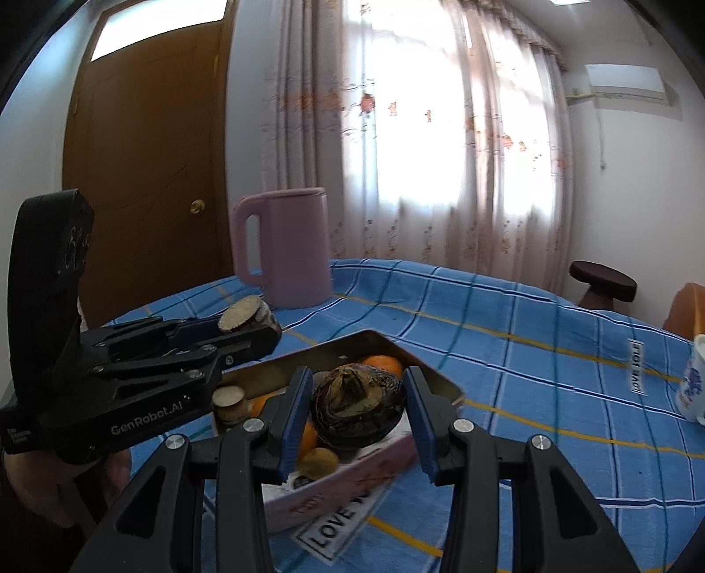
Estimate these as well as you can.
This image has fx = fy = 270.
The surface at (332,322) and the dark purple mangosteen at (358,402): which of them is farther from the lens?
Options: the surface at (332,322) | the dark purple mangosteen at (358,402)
the surface at (332,322)
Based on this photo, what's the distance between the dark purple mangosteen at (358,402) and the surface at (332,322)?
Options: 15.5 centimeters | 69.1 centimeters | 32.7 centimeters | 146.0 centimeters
32.7 centimeters
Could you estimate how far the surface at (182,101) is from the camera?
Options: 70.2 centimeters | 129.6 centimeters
70.2 centimeters
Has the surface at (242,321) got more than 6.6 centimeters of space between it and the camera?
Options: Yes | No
Yes
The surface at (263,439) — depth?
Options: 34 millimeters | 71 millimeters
71 millimeters
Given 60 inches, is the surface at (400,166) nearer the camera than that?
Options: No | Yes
Yes
